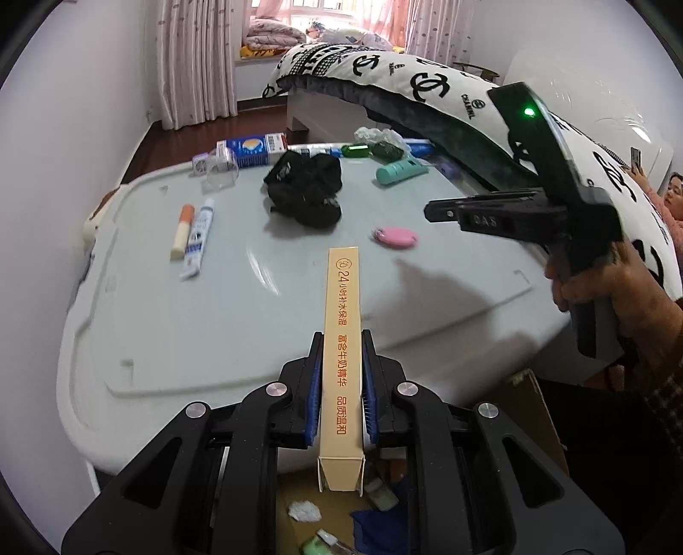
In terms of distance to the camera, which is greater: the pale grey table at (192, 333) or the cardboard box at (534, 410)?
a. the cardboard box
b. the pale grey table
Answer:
a.
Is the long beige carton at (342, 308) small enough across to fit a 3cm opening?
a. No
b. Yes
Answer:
b.
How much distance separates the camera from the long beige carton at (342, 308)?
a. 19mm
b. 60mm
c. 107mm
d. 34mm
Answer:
c.
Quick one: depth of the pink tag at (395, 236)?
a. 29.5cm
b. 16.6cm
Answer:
a.
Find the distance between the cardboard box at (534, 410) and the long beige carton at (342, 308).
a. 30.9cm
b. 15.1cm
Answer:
a.
